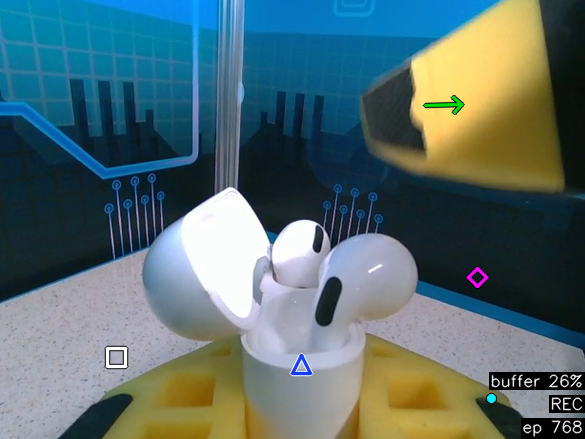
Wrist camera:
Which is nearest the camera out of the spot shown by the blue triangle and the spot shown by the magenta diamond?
spot shown by the blue triangle
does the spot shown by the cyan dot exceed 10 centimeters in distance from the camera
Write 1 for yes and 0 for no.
0
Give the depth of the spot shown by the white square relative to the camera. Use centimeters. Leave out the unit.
43.1
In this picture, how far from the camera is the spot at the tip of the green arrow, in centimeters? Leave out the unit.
9.5
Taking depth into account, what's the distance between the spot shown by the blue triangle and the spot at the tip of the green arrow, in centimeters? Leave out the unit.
7.8
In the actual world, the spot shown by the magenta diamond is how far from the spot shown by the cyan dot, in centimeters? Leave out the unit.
64.3
